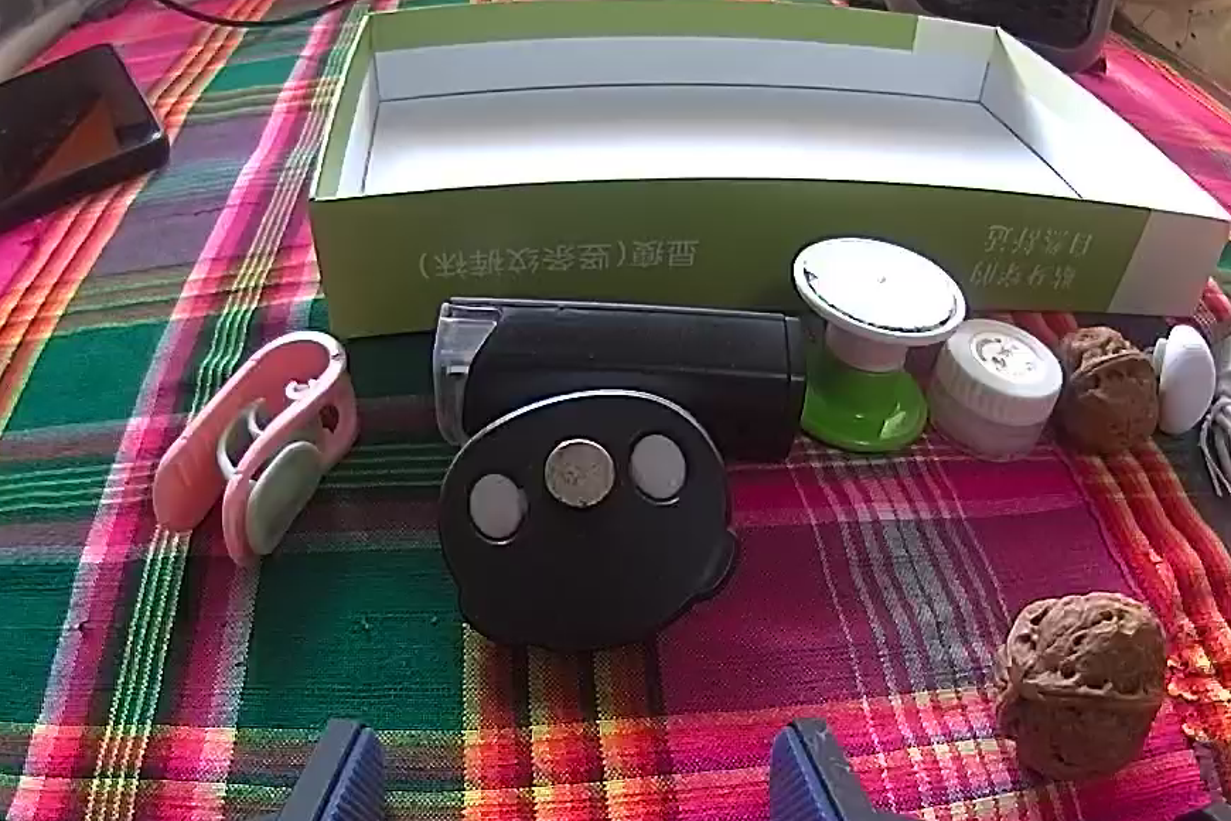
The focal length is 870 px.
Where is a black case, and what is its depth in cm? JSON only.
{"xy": [621, 380], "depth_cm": 14.8}
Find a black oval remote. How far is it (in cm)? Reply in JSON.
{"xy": [579, 535], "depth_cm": 13.4}
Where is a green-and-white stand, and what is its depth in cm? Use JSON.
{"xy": [869, 351], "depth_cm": 15.5}
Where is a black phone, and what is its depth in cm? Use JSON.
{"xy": [62, 132], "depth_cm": 26.6}
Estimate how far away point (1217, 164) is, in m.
0.299
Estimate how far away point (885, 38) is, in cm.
27.7
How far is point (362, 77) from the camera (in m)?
0.242
